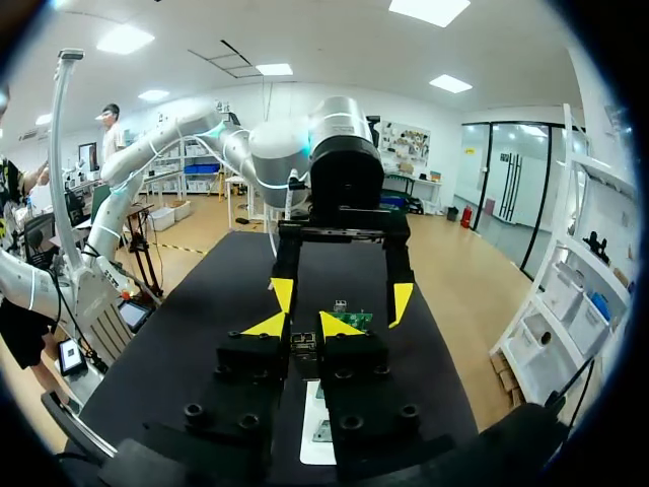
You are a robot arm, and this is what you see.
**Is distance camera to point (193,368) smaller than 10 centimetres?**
No

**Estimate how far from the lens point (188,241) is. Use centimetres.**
The camera is 233.0 centimetres from point (188,241).

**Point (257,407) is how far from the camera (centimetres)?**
Close to 5.0 centimetres.

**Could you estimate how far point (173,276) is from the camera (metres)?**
Looks like 1.694 metres.

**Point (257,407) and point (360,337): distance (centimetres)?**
That's roughly 5.2 centimetres.

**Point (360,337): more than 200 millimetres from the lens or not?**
No

